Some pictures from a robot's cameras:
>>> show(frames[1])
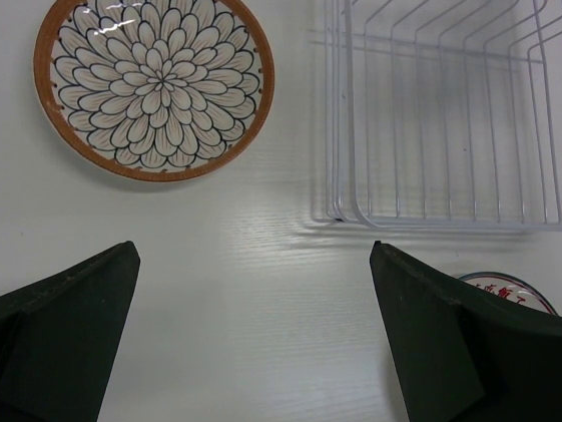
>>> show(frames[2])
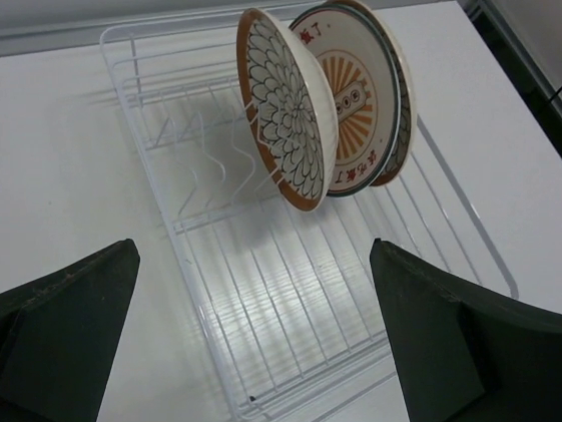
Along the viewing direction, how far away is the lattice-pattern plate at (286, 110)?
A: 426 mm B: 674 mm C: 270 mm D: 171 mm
A
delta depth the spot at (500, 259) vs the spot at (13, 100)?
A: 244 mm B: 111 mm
B
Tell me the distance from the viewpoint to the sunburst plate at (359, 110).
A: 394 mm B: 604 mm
A
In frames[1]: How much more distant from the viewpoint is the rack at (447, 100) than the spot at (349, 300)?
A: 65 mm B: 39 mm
A
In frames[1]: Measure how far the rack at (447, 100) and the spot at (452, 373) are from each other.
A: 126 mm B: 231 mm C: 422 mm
C
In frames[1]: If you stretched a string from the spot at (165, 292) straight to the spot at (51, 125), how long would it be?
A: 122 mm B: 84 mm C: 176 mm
C
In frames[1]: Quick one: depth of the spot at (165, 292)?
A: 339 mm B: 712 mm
A
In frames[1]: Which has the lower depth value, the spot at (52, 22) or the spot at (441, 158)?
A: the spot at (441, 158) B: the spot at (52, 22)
B
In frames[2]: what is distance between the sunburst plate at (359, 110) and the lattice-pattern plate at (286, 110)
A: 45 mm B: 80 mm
B
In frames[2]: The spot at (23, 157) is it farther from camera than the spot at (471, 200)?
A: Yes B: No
B
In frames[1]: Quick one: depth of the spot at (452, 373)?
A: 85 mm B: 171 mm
A
